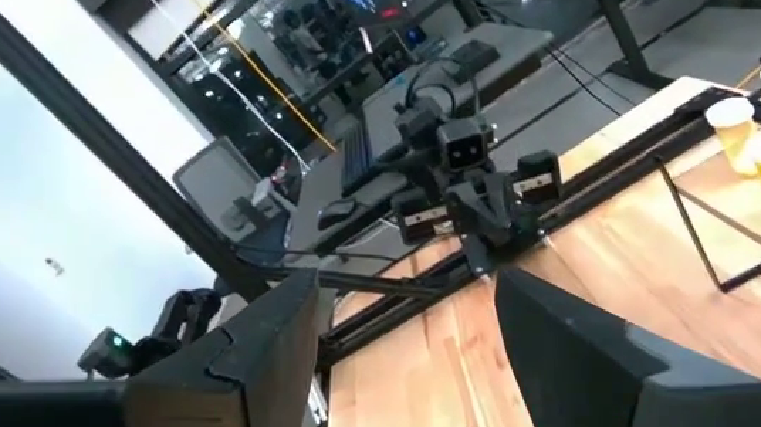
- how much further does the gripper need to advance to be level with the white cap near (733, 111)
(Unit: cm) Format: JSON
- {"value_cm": 25.4}
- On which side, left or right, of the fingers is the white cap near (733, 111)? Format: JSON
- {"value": "right"}
